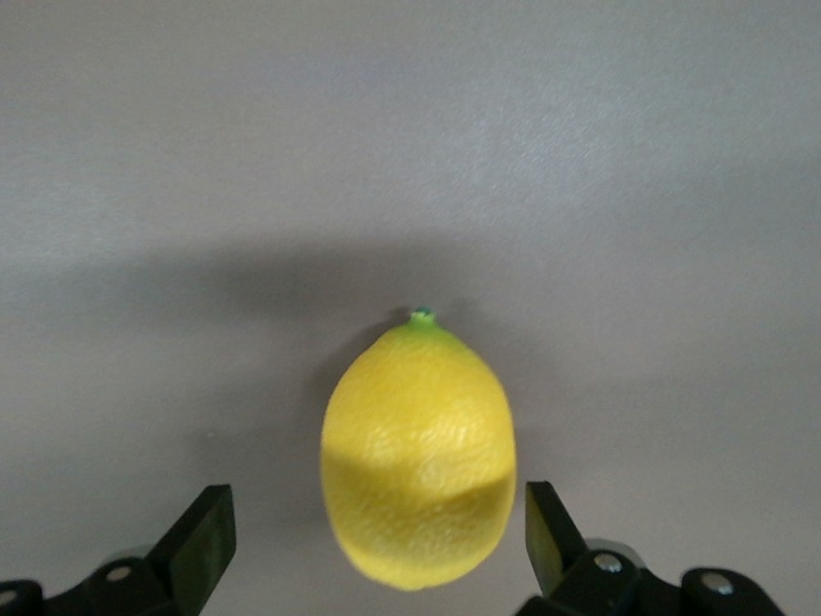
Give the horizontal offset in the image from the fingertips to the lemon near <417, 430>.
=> Estimate: 12 mm to the right.
